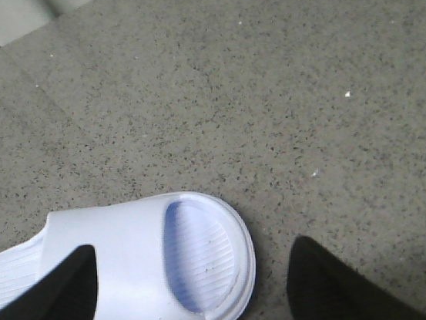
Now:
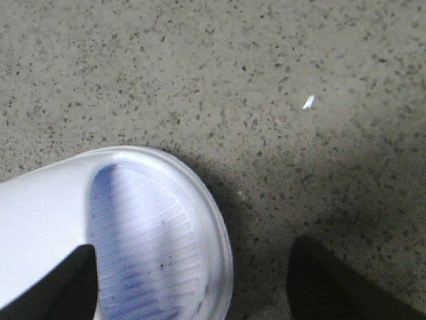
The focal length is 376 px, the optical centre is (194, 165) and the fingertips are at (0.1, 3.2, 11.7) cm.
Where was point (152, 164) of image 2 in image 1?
[207, 202]
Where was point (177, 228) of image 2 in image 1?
[219, 244]
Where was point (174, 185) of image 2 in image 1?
[220, 216]
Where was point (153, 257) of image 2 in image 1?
[201, 265]
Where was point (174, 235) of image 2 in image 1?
[217, 249]
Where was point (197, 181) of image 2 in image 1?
[236, 215]
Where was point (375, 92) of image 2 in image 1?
[359, 168]
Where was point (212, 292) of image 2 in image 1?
[240, 282]
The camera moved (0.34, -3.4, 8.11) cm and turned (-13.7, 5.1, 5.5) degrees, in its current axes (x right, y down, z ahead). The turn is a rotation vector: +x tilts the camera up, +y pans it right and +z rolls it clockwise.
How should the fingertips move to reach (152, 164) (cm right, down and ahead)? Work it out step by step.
Match in image 1: (207, 202)
Lens distortion: small
Corrected for the turn = (207, 202) rotated by (13.7, -5.1, -5.5) degrees = (173, 112)
Shift in y = 112 − 164 = -52 px
Pixels from centre = 112 − 165 = -53 px
Depth = (focal length × move down − pixels from centre × move ahead) ÷ shift = (376 × (-3.4) − (-53) × 8.11) ÷ (-52) = (-1278.4 − (-429.83)) ÷ (-52) = -848.57 ÷ (-52) = 16.3 cm
Right of the camera = (x − centre x) × depth ÷ focal length = (152 − 194) × 16.3 ÷ 376 = -1.8 cm
Down from the camera = (y − centre y) × depth ÷ focal length = (164 − 165) × 16.3 ÷ 376 = 0.0 cm
Offset = (right, down, depth) − fingertips = (-1.8, 0.0, 16.3) − (0.1, 3.2, 11.7) = (-1.9, -3.2, 4.6) cm
Between the fingers? no
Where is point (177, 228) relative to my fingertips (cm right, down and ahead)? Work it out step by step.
Match in image 1: (219, 244)
Lens distortion: small
Corrected for the turn = (219, 244) rotated by (13.7, -5.1, -5.5) degrees = (188, 152)
Shift in y = 152 − 228 = -76 px
Pixels from centre = 152 − 165 = -13 px
Depth = (focal length × move down − pixels from centre × move ahead) ÷ shift = (376 × (-3.4) − (-13) × 8.11) ÷ (-76) = (-1278.4 − (-105.43)) ÷ (-76) = -1172.97 ÷ (-76) = 15.4 cm
Right of the camera = (x − centre x) × depth ÷ focal length = (177 − 194) × 15.4 ÷ 376 = -0.7 cm
Down from the camera = (y − centre y) × depth ÷ focal length = (228 − 165) × 15.4 ÷ 376 = 2.6 cm
Offset = (right, down, depth) − fingertips = (-0.7, 2.6, 15.4) − (0.1, 3.2, 11.7) = (-0.8, -0.6, 3.7) cm
Between the fingers? no
